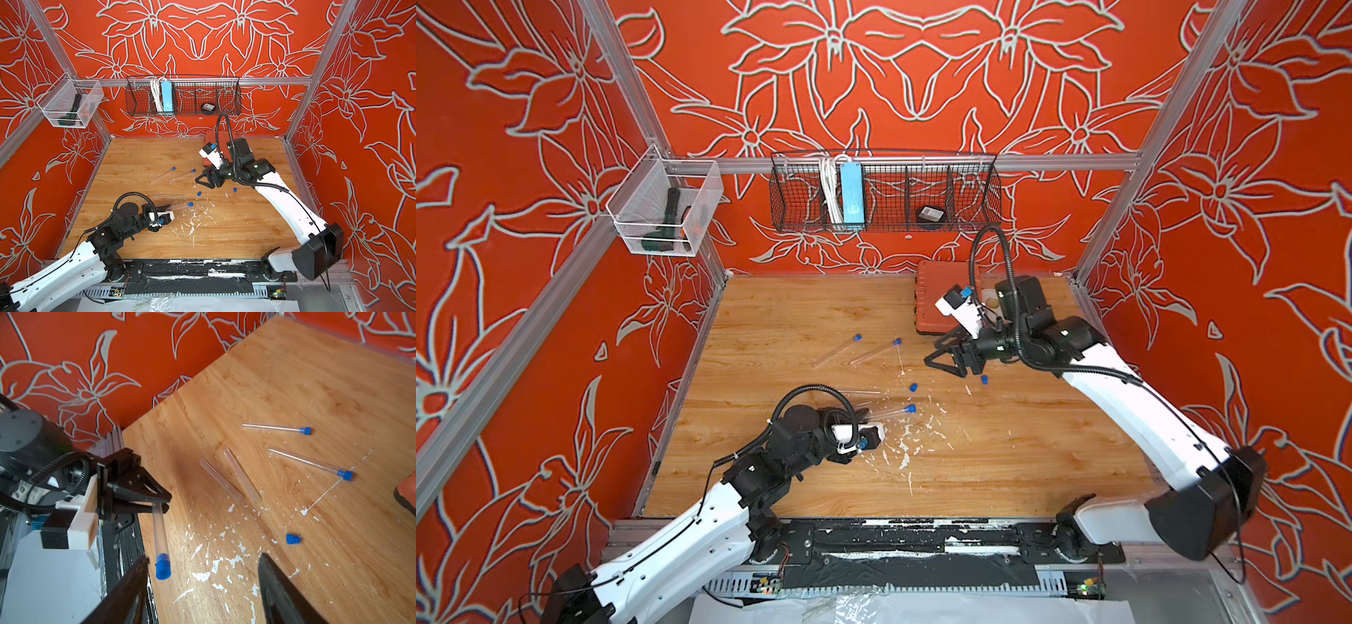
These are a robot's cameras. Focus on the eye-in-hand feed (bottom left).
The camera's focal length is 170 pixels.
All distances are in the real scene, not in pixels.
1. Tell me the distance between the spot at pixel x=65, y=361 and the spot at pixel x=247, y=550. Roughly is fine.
Around 689mm
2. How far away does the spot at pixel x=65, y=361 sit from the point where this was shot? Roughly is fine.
Around 503mm
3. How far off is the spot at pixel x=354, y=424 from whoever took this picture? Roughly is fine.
Around 371mm
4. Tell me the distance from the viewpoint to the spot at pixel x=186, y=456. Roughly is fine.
Around 503mm
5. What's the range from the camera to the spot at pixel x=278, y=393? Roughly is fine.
Around 478mm
